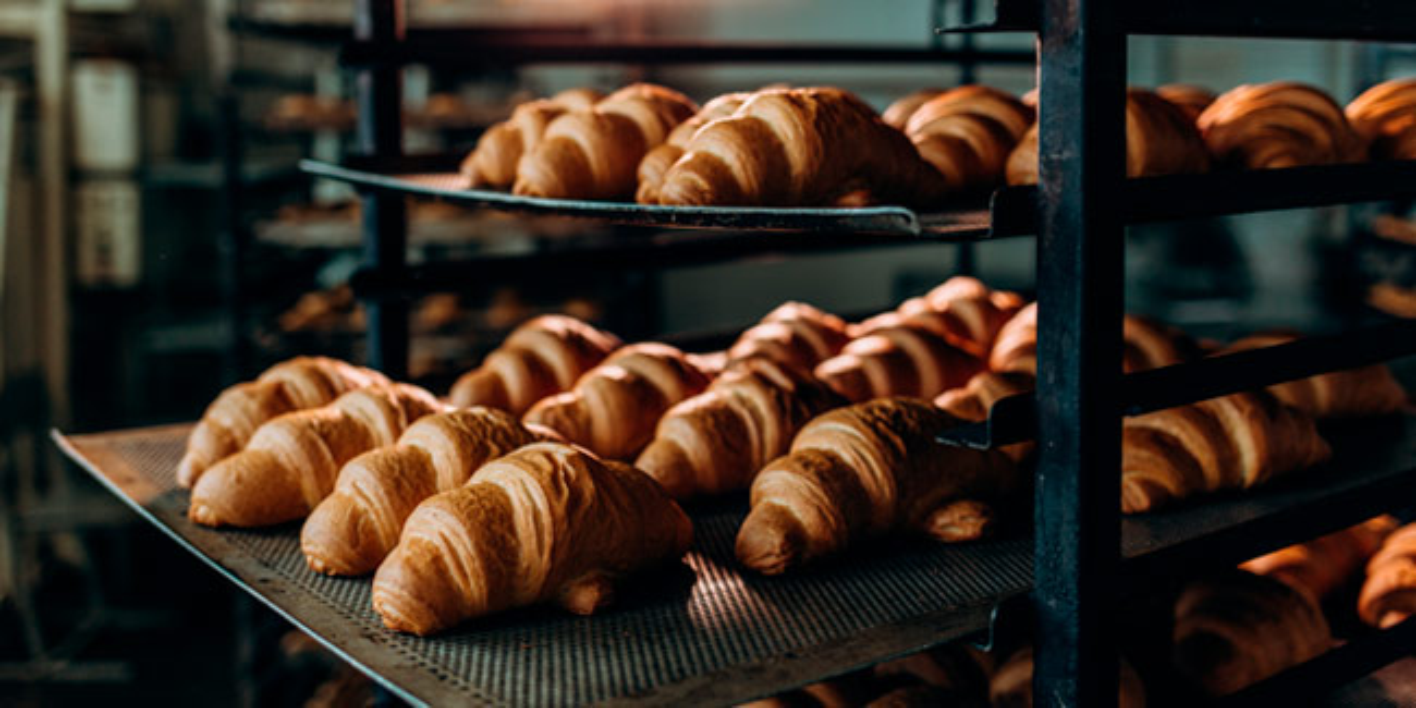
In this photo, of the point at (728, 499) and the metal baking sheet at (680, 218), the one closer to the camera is the metal baking sheet at (680, 218).
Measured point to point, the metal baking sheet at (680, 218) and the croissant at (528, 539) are 7 in apart.
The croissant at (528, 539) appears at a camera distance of 36 in.
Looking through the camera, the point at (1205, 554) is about 36 in away.
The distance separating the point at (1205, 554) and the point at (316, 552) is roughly 17 in.
